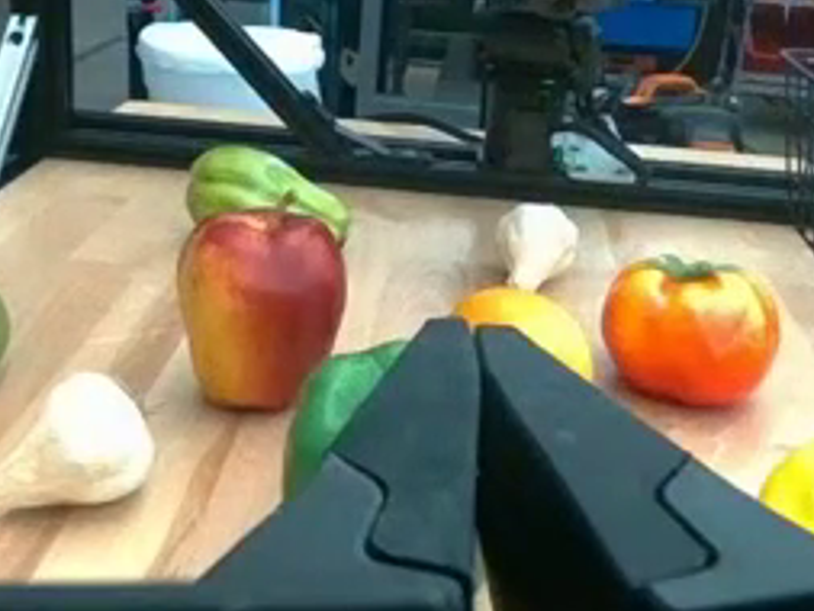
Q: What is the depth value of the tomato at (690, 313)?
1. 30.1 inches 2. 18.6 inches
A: 2. 18.6 inches
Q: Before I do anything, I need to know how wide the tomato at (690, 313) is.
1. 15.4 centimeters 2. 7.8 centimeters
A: 2. 7.8 centimeters
